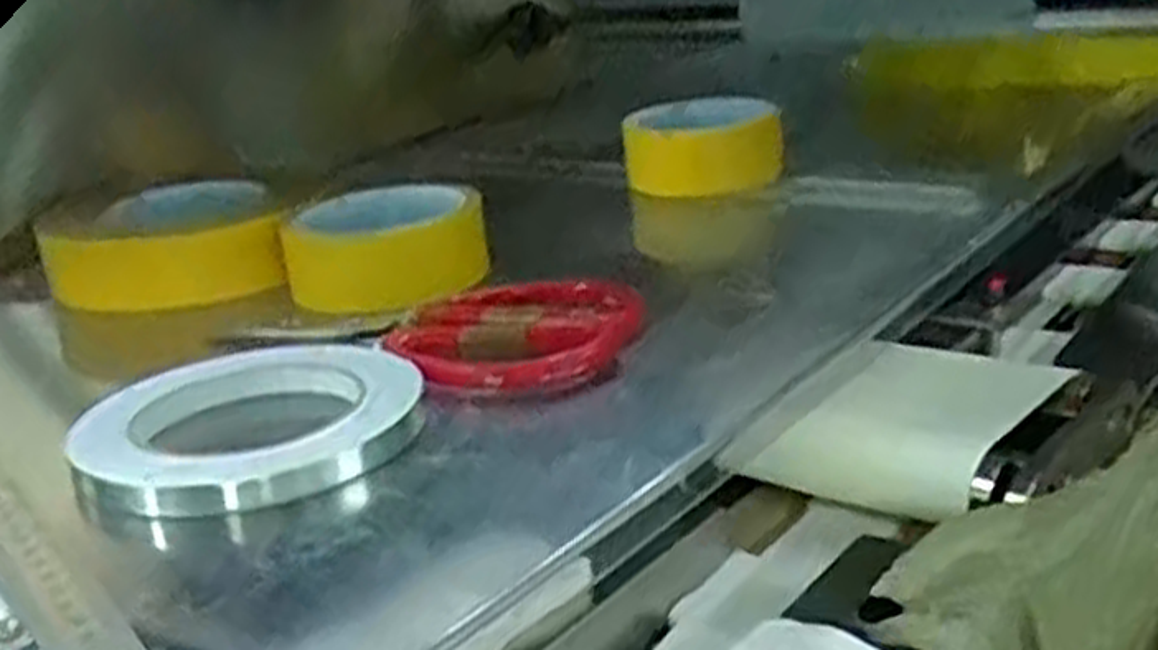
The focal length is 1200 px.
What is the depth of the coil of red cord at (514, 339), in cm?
47.3
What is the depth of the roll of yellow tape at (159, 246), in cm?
60.3
